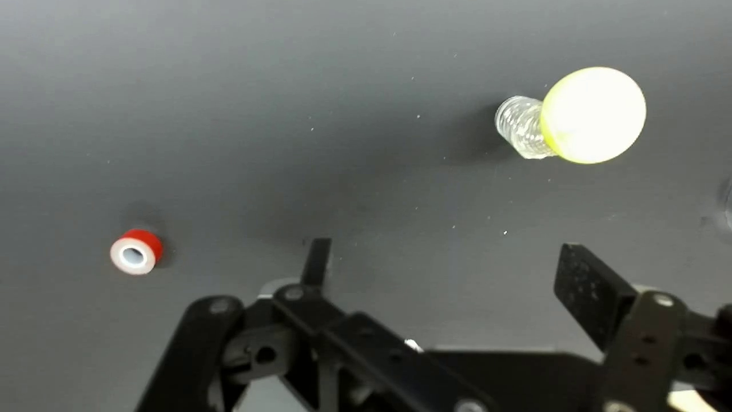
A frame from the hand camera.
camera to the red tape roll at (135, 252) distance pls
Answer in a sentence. From the viewpoint of this photo, the red tape roll at (135, 252) is 52.1 cm away.
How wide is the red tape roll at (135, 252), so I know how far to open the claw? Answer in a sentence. The width of the red tape roll at (135, 252) is 5.0 cm.
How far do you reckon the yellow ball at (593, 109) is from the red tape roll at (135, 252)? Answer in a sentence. The straight-line distance between the yellow ball at (593, 109) and the red tape roll at (135, 252) is 51.9 cm.
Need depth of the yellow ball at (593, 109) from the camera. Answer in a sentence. From where the picture was taken, the yellow ball at (593, 109) is about 31.9 cm away.
